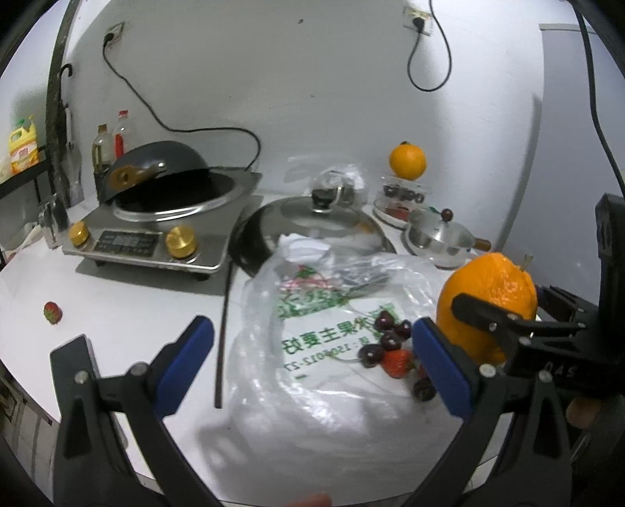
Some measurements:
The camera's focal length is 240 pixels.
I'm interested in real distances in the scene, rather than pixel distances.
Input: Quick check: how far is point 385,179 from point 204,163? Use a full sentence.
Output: Going straight from point 385,179 to point 204,163 covers 44.8 cm.
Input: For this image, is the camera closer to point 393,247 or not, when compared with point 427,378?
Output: nope
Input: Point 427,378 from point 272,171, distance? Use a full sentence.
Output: Point 272,171 lies at a distance from point 427,378 of about 62.9 cm.
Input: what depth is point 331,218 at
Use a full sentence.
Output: In this image, the depth of point 331,218 is roughly 41.7 cm.
